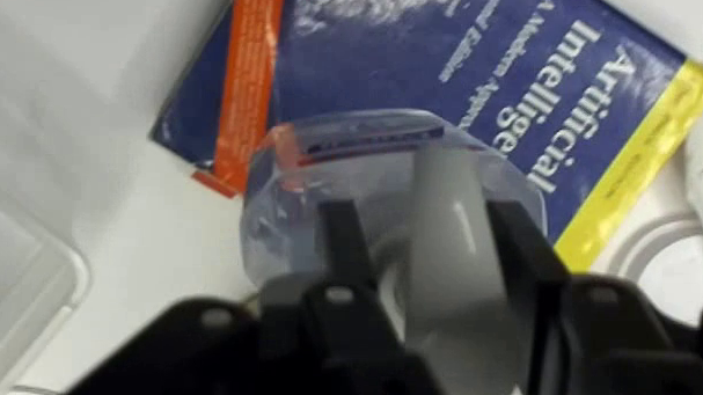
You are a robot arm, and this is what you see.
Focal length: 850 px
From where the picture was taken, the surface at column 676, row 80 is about 0.46 m away.
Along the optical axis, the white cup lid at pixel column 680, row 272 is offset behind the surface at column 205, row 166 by 0.09 m.
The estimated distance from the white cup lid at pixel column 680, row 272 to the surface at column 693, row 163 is 0.07 m.
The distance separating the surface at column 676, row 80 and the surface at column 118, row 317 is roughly 0.34 m.
